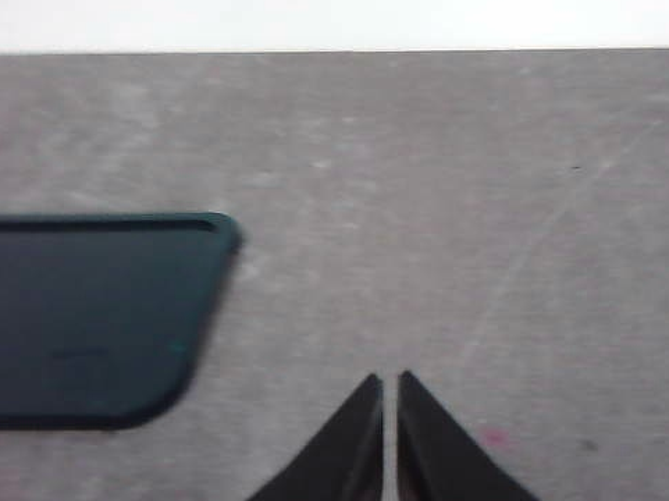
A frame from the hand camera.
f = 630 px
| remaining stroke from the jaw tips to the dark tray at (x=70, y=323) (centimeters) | 17 |
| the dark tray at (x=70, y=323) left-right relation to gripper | left |
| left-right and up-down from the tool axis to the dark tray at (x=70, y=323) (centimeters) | left by 16 and down by 8 |
